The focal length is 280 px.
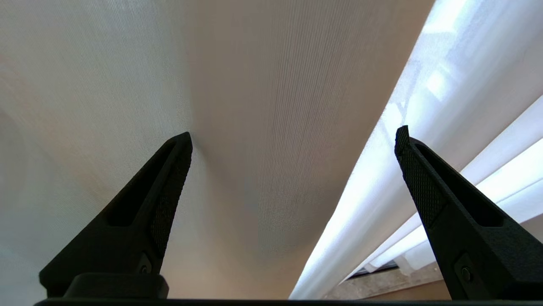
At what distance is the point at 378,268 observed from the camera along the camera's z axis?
1.253 m

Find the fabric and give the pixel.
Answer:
(272,127)
